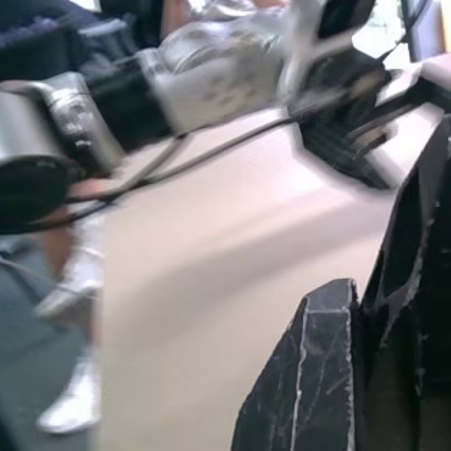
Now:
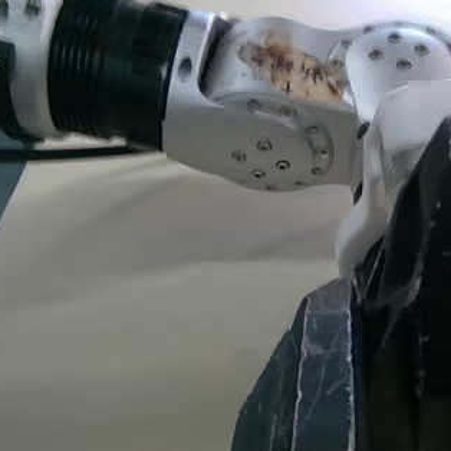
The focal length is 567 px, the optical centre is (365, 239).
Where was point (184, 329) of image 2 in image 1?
hidden
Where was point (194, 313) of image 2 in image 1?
hidden
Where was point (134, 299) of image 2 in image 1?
[209, 405]
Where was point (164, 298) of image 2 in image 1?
[229, 398]
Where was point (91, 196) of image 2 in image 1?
[150, 344]
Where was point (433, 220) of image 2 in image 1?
on the gripper
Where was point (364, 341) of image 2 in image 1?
on the gripper
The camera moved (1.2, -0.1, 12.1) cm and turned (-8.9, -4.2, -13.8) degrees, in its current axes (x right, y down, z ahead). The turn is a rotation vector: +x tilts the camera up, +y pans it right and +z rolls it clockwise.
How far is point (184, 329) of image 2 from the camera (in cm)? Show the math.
Same point in image 1: hidden, so can't triangulate
Depth by eye ≈ 21.7 cm
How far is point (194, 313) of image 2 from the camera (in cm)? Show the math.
Same point in image 1: hidden, so can't triangulate
Depth by eye ≈ 22.3 cm
